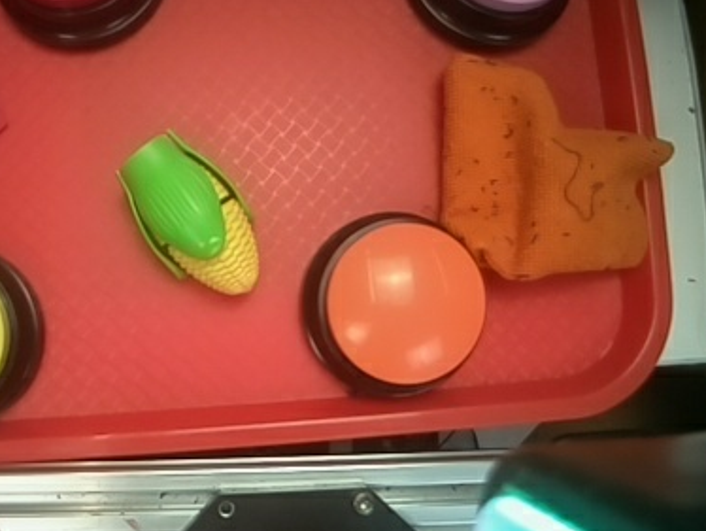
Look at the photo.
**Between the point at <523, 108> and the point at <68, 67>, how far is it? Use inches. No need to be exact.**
9in

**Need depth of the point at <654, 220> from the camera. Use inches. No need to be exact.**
13in

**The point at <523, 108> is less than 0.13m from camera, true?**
No

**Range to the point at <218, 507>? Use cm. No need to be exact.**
25cm

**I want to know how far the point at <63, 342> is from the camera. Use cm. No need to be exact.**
28cm

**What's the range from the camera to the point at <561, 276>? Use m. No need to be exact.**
0.33m

